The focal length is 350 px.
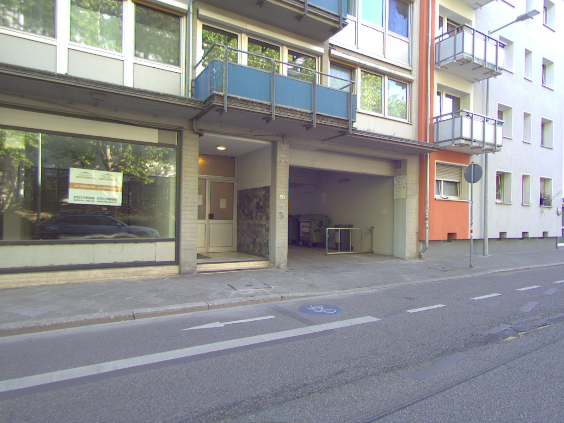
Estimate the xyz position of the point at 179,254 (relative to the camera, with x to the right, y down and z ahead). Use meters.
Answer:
(-2.41, 0.97, 8.07)

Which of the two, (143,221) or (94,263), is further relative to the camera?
(143,221)

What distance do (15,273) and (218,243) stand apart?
560cm

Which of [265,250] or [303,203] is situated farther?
[303,203]

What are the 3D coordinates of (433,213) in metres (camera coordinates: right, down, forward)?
(5.51, 0.08, 12.78)

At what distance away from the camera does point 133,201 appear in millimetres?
14432

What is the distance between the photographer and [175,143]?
807 cm

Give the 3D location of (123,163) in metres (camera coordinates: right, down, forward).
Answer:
(-5.20, -1.53, 11.27)

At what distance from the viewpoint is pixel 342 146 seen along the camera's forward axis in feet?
35.1

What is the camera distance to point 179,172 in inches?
318

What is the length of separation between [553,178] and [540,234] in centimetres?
285

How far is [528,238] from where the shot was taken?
16777 millimetres

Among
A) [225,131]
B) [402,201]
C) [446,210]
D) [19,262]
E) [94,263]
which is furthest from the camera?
[446,210]

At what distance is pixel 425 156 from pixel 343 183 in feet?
12.2

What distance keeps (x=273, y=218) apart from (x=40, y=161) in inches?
431

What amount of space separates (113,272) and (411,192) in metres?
9.82

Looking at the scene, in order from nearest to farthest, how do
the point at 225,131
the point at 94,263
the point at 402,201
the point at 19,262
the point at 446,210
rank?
the point at 19,262 → the point at 94,263 → the point at 225,131 → the point at 402,201 → the point at 446,210

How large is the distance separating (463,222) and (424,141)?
4.44 m

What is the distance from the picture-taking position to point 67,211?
18.8 metres

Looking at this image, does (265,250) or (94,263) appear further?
(265,250)

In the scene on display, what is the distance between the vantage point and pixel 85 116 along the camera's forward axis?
715 cm

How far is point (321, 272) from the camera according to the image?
8916mm

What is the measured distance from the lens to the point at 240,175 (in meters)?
11.3
